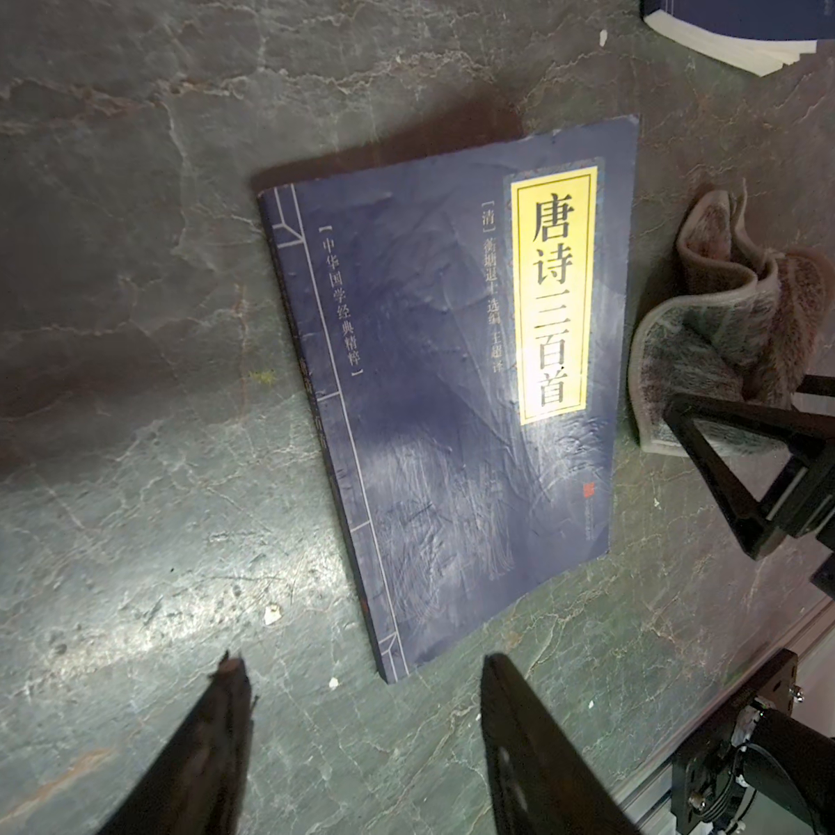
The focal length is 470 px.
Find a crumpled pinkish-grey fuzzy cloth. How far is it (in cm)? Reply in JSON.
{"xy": [729, 318], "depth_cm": 25.4}
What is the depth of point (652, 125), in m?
0.25
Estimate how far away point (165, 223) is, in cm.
14.1
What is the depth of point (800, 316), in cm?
25.2
